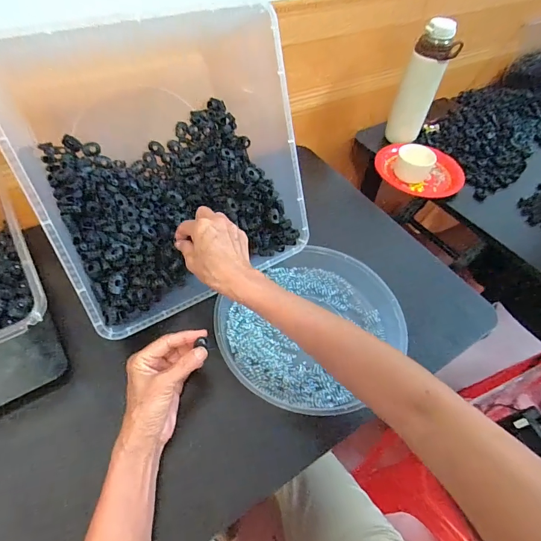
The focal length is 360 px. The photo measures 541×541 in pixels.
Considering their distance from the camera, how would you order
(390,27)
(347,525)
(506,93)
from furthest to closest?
(506,93), (390,27), (347,525)

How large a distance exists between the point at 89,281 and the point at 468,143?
29.97 inches

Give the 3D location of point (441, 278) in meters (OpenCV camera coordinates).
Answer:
(0.277, 0.012, 0.585)

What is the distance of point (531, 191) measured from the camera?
2.305 ft

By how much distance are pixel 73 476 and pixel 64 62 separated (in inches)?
19.85

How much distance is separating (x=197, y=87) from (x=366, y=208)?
0.361 m

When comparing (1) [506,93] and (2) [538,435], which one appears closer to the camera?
(2) [538,435]

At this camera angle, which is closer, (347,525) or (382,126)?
(347,525)

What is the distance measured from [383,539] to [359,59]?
2.664 ft

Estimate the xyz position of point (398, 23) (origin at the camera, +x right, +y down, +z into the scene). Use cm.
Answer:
(23.4, -45.1, 65.8)

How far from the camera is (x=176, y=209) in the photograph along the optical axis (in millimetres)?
499

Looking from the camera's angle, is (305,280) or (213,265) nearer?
(213,265)

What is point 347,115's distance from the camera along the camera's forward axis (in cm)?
76.7

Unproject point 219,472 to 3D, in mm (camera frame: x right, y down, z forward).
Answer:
(-55, 216, 383)

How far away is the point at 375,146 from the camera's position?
81.4 cm

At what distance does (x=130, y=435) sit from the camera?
33.7cm

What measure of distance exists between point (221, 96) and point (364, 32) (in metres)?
0.322

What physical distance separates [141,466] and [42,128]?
39.6 cm

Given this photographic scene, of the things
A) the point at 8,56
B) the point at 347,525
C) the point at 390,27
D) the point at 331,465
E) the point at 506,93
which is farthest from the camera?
the point at 506,93

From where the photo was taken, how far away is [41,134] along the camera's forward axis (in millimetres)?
428

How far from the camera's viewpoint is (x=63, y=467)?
43.4 cm

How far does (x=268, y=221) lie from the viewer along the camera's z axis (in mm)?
508

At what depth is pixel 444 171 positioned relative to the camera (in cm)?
72.8
